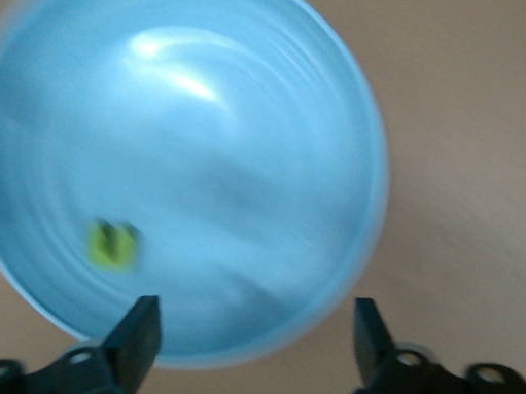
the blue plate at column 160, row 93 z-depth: 8.0 inches
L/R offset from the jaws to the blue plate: Left: 2.0 inches
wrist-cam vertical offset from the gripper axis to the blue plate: Up: 3.9 inches
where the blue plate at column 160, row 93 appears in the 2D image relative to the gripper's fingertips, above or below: Above
